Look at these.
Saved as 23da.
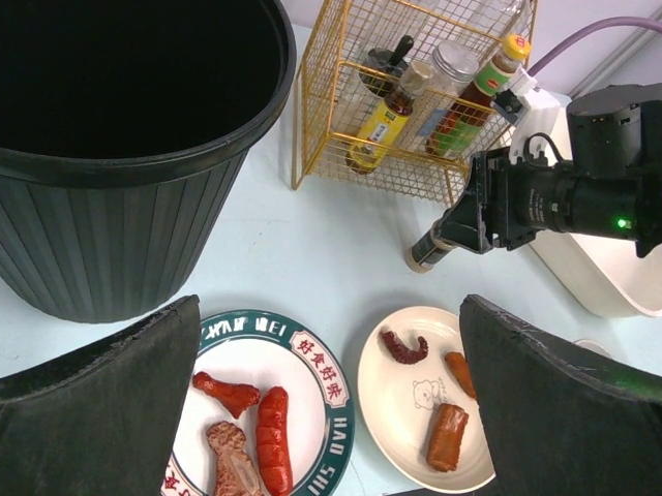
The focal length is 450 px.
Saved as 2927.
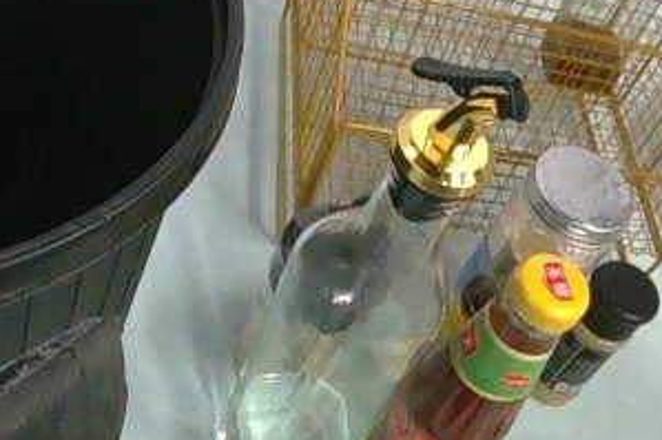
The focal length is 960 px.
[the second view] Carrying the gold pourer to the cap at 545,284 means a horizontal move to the right in the frame.
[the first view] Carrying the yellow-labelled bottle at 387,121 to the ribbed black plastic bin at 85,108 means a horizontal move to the left in the frame.
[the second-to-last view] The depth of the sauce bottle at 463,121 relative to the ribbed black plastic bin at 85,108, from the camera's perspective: farther.
